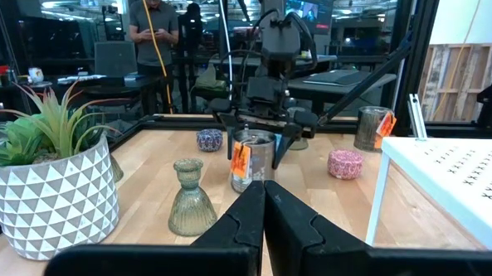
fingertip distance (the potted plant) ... 274 millimetres.
